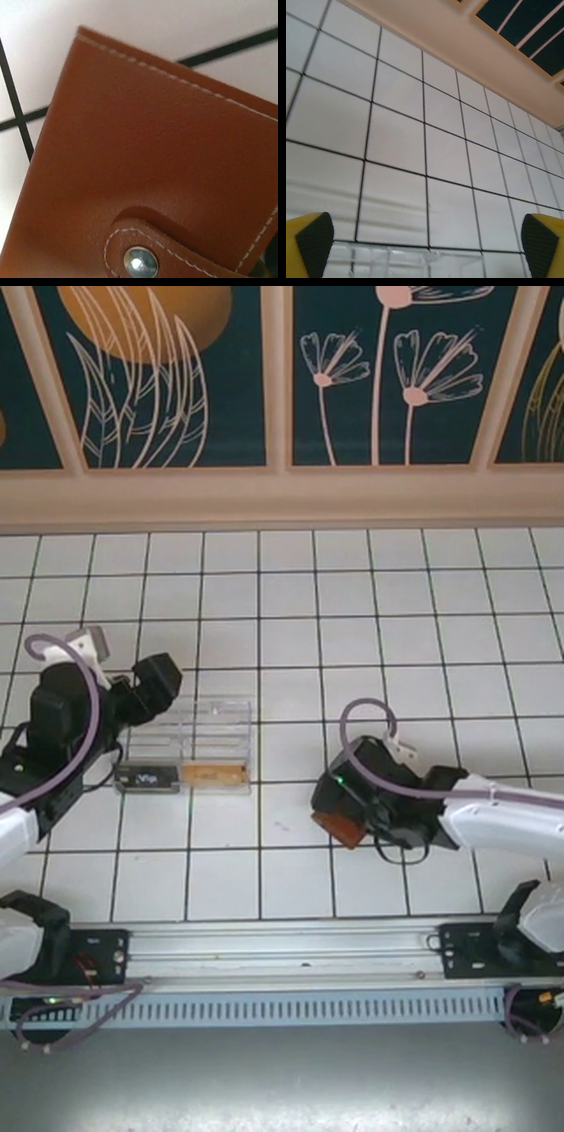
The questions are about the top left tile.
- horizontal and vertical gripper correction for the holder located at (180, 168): 1.3 cm to the right / 3.0 cm up
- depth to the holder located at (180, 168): 7.6 cm
